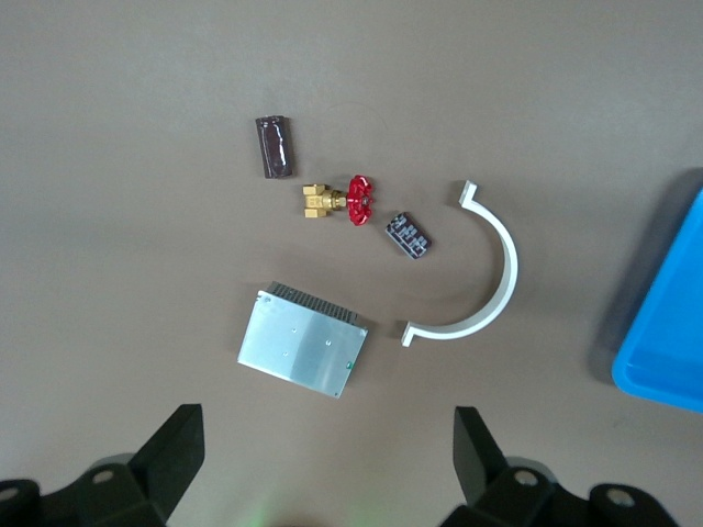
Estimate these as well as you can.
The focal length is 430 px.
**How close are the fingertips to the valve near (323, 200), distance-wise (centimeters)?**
Approximately 31.9 cm

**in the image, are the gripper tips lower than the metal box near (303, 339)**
Yes

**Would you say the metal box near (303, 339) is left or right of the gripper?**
Left

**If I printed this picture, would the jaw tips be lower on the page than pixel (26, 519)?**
No

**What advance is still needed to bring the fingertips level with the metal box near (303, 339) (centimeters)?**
Approximately 32.3 cm

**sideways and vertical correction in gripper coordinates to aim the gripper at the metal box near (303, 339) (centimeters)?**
Left 4.9 cm, down 4.9 cm

